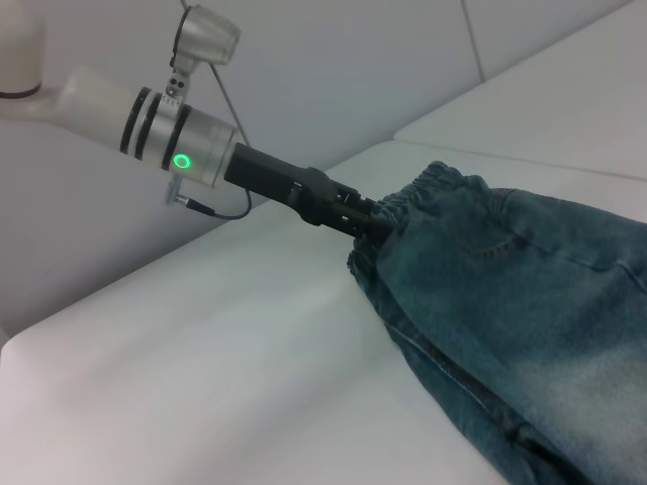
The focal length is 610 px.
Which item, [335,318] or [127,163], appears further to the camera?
[127,163]

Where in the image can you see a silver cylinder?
(167, 137)

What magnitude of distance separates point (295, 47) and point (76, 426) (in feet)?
1.742

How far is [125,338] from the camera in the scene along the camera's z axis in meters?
0.648

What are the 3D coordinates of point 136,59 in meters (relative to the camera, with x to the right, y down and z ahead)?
(-0.231, -0.221, 0.738)

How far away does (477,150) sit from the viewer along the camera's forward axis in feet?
2.393

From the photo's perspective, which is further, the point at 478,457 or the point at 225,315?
the point at 225,315

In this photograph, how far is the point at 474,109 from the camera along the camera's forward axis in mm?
870

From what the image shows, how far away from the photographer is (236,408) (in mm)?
459

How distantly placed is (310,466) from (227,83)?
1.815 ft

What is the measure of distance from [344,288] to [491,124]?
1.172 ft

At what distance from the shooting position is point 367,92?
88.1 centimetres

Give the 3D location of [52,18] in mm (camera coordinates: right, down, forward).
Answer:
(-310, -252, 689)

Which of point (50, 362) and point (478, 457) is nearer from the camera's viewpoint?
point (478, 457)

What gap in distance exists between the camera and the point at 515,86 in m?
0.893

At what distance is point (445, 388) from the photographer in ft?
1.291

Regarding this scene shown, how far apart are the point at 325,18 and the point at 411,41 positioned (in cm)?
14.1

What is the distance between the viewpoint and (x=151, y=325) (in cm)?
65.1
